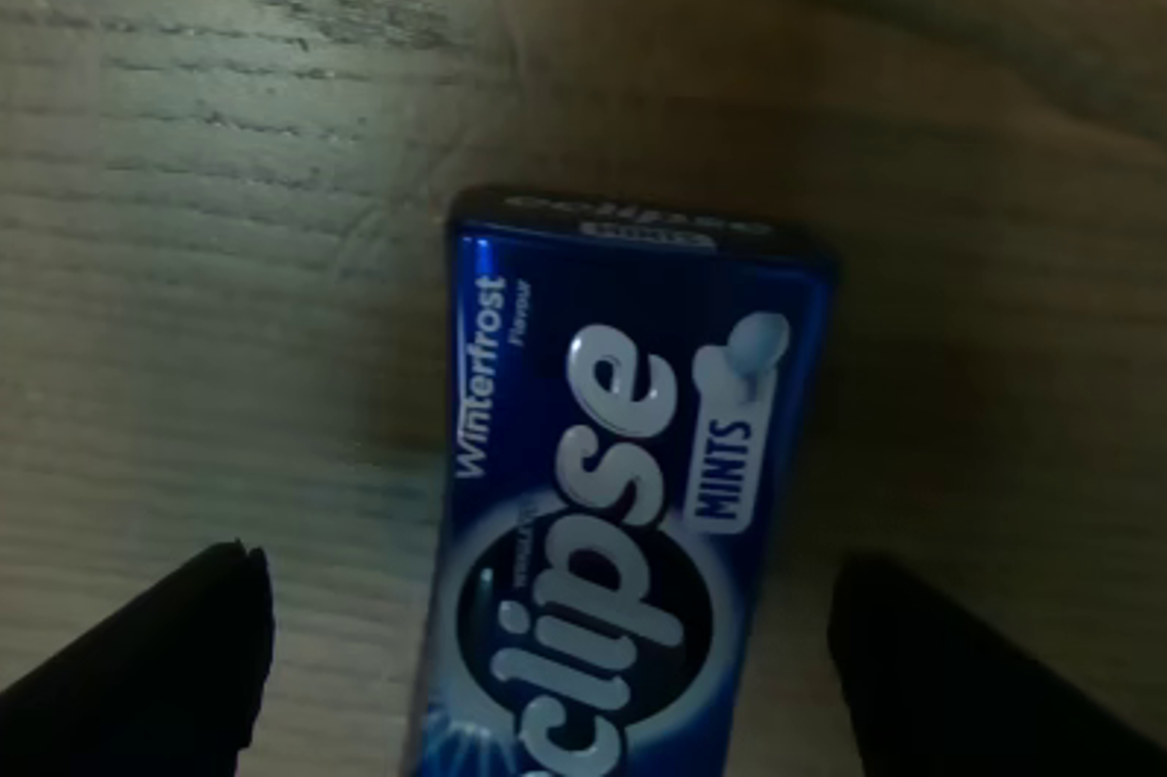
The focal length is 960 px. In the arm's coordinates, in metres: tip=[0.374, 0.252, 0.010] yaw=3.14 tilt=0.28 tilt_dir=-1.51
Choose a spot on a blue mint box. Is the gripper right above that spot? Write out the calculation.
Blue mint box: pixel (614, 514)
Where the gripper would land: (566, 553)
Error right in the image ≈ 0.004 m
Error up in the image ≈ 0.006 m
Image right, in the arm's axes = (cos(yaw), sin(yaw)) = (cos(3.14), sin(3.14)) = (-1.000, 0.002)
Image up, in the arm's axes = (-sin(yaw), cos(yaw)) = (-0.002, -1.000)
Move = error right × image right + error up × image up = 0.004 × (-1.000, 0.002) + 0.006 × (-0.002, -1.000) = (-0.004, -0.006) m
New position = tip + move = (0.374, 0.252) + (-0.004, -0.006) = (0.370, 0.246) m
Length of the move = √((-0.004)² + (-0.006)²) = 0.007 m
Lined up (within 0.02 m)? 0.007 < 0.02, so yes
